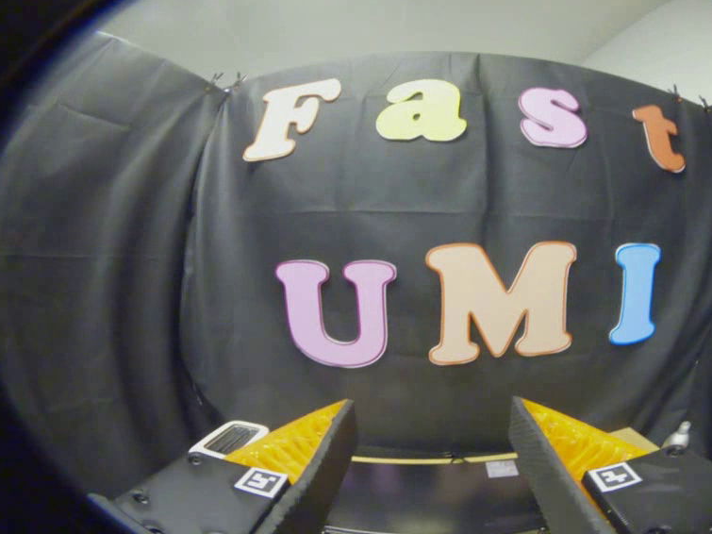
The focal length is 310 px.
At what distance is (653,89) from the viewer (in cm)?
51.8

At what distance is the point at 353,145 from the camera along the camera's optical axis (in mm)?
731

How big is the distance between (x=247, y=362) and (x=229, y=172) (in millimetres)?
605

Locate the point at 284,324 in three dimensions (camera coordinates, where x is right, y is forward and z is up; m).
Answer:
(-0.186, 0.758, -0.159)

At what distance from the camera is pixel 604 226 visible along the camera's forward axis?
580mm

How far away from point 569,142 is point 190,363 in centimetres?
131.4

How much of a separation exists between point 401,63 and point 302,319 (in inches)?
33.93

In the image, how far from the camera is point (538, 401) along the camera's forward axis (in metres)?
0.614

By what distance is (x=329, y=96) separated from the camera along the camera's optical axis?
763mm

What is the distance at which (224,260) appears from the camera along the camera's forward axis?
0.806 m

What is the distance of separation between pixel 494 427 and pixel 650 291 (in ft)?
2.009

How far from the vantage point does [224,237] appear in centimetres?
80.9

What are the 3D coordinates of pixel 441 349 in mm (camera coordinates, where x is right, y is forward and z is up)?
(190, 663, -217)

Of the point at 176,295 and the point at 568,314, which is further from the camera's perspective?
the point at 176,295

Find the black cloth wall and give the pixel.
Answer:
(108,289)

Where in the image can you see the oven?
(435, 505)

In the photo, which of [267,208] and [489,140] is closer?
[489,140]

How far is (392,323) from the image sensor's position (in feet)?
2.267
